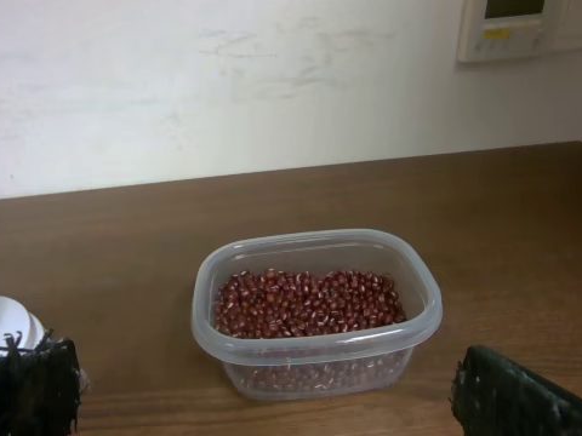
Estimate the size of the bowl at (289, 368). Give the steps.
Real span ≈ 15.4 cm
Opposite edges: (191, 326), (440, 302)
Span in pixels = sqrt((440 - 191)^2 + (326 - 302)^2) = 250 px
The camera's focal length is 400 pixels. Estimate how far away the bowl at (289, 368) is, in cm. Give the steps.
Depth = focal length * real span / span in pixels = 400 * 15.4 / 250 = 24.6 cm
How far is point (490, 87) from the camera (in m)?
0.597
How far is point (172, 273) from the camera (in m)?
0.415
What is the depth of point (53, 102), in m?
0.557
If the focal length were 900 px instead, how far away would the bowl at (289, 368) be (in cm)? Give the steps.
Depth = focal length * real span / span in pixels = 900 * 15.4 / 250 = 55.4 cm
